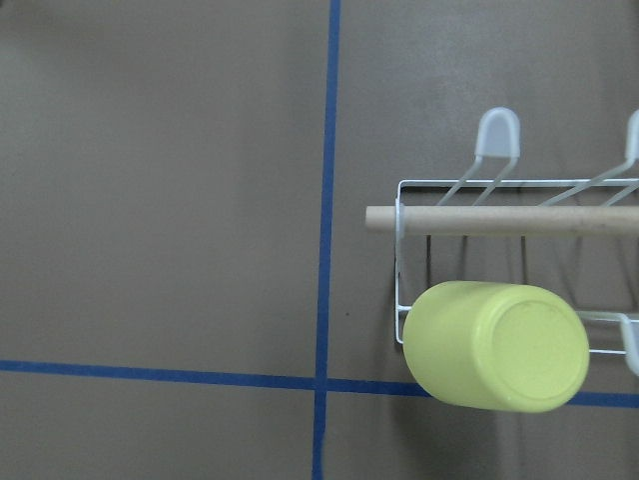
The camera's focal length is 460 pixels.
max dimension of the yellow cup - 4 inches
the yellow cup span across - 2 inches
camera-to-wooden dowel distance - 8 inches
